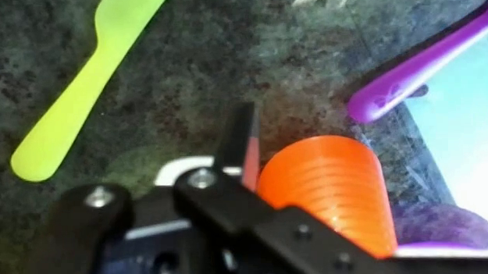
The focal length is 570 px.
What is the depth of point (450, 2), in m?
0.29
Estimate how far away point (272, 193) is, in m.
0.32
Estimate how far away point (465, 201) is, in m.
0.38
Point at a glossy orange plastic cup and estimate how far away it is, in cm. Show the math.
Pixel: (320, 176)
Edges: (277, 154), (391, 211)
Size in pixels = √((391 − 277)² + (211 − 154)²) = 127 px
Actual size ≈ 7.1 cm
Depth = focal length × actual size / size in pixels = 570 × 7.1 / 127 = 31.9 cm
